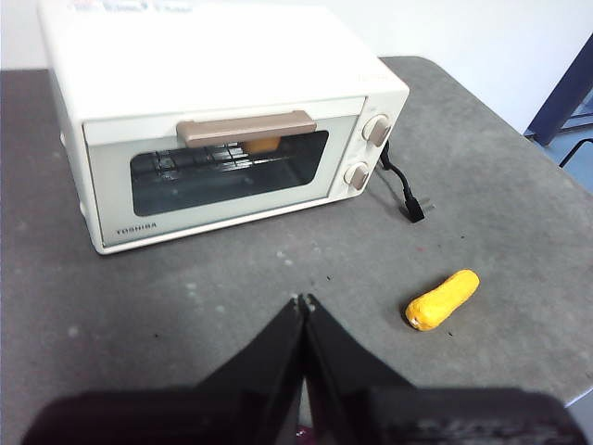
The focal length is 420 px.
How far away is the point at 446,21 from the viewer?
103.5cm

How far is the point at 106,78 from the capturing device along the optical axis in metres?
0.363

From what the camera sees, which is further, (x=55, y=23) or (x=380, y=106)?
(x=380, y=106)

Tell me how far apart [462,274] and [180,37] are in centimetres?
43.9

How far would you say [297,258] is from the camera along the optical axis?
54.5cm

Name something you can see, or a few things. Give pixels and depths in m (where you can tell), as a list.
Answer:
- potato [264, 144]
- oven [222, 56]: 0.436 m

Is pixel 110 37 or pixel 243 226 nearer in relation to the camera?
pixel 110 37

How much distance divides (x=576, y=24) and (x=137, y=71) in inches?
56.99

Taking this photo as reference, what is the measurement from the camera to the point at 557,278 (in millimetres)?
632

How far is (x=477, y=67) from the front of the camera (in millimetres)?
1231

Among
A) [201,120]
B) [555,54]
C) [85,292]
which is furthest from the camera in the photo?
[555,54]

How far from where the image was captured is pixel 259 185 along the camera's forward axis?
50.0 cm

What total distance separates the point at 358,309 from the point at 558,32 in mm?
1262

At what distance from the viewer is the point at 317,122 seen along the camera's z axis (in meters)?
0.458

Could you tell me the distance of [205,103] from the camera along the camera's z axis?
37.5 cm

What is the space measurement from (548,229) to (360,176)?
1.216 feet

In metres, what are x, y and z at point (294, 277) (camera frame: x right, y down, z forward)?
(-0.012, 0.068, 0.524)

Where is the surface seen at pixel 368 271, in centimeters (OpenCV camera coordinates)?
(8.6, 6.4, 55.8)
